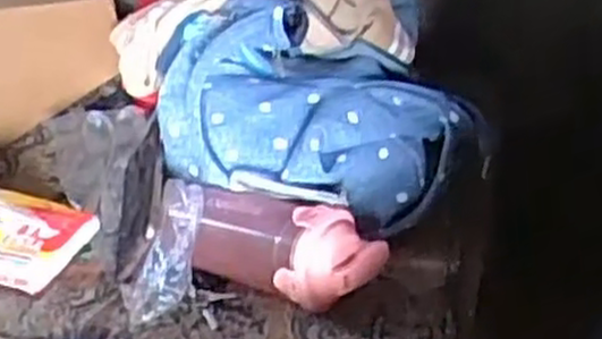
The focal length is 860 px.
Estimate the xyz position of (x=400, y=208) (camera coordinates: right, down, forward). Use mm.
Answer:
(90, 34, 775)

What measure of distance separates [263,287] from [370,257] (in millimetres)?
100

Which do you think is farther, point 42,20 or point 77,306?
point 42,20

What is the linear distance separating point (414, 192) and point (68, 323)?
1.048ft

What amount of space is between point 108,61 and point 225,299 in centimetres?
34.6

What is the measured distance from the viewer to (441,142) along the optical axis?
78.1 cm

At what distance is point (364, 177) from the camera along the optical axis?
2.529 ft

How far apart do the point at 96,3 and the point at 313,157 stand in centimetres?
36.5

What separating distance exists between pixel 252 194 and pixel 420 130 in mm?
163

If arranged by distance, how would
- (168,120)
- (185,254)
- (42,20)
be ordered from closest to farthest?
1. (185,254)
2. (168,120)
3. (42,20)

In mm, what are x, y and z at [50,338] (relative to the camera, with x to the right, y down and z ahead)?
(-207, 139, 723)

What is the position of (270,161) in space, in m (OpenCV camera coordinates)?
(-0.027, -0.007, 0.771)

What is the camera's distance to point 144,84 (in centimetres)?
87.7

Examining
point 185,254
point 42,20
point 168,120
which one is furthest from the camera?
point 42,20

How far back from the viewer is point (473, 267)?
749mm

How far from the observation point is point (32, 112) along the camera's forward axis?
923 mm

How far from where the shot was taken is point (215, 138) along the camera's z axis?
785 millimetres

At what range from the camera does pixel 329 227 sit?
68.9 centimetres

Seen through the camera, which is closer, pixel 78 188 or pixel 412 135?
pixel 412 135

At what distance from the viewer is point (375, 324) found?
27.76 inches

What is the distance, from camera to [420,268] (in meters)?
0.746

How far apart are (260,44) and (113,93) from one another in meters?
0.289

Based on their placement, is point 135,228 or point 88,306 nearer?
point 88,306
